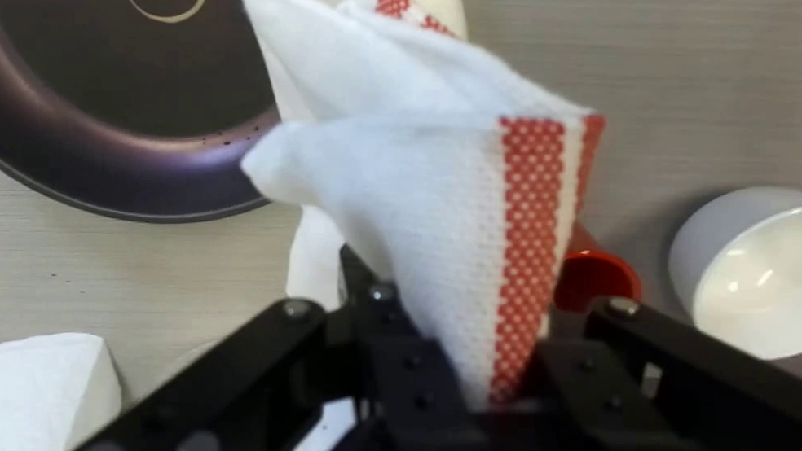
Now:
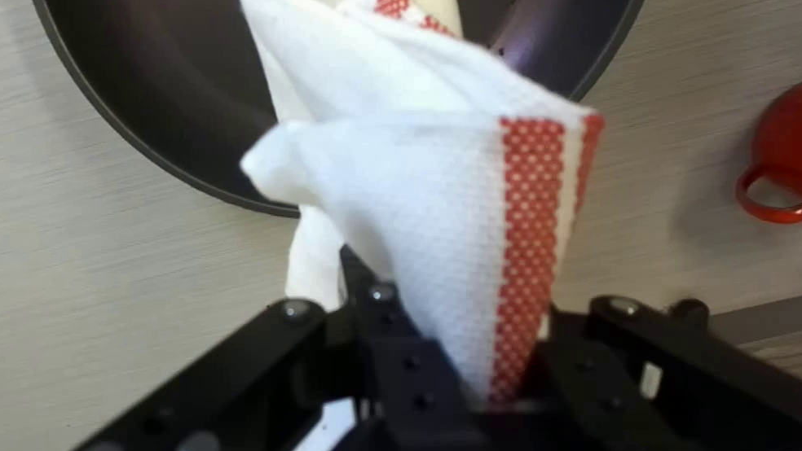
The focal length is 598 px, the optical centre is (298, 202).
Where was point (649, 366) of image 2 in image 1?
on the gripper
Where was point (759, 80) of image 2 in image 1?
hidden
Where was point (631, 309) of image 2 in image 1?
on the gripper
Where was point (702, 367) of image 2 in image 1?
on the gripper
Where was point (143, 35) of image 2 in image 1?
out of view
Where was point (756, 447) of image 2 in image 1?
on the gripper
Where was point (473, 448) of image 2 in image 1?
on the gripper
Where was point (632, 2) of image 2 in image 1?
hidden
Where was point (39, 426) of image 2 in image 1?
out of view
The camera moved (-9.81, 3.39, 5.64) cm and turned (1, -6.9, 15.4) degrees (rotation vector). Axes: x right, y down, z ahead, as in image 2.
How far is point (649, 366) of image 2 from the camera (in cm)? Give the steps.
Same point in image 1: it moves with the camera, so can't triangulate
Estimated depth ≈ 11.1 cm
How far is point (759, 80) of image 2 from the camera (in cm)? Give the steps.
Same point in image 1: hidden, so can't triangulate
Estimated depth ≈ 38.6 cm
